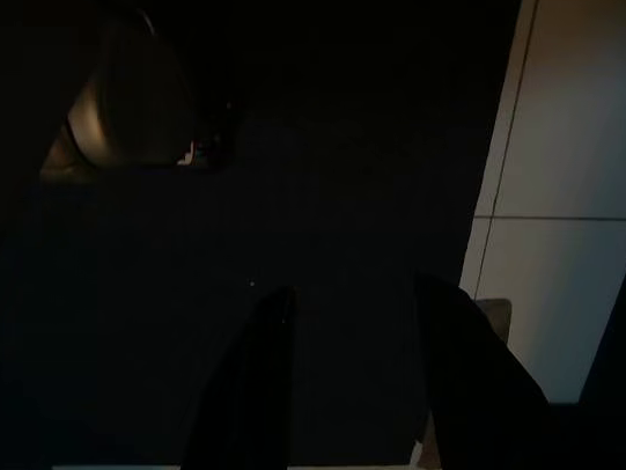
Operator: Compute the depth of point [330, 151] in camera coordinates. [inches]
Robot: About 25.0 in.
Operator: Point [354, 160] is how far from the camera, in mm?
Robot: About 643 mm.
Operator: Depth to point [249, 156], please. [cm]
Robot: About 63.3 cm.
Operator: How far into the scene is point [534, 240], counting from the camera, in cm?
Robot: About 74.4 cm.
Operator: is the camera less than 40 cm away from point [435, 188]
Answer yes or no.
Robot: No.
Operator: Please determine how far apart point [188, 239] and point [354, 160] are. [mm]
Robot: About 267 mm.
